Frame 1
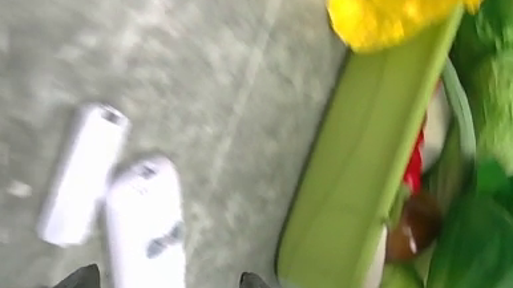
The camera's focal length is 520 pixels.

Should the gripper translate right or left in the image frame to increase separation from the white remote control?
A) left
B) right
B)
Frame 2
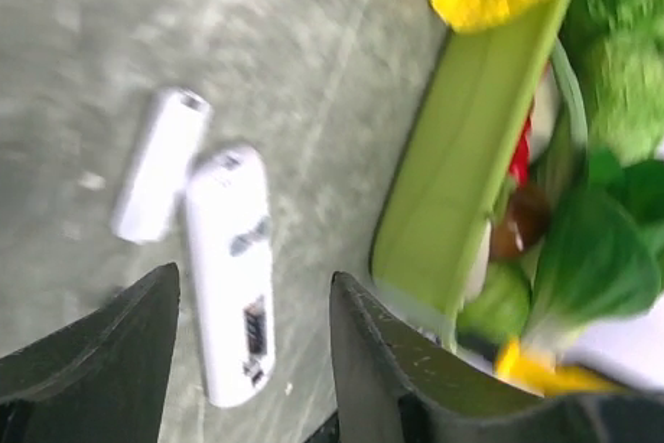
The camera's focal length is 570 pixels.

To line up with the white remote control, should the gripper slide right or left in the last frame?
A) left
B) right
A)
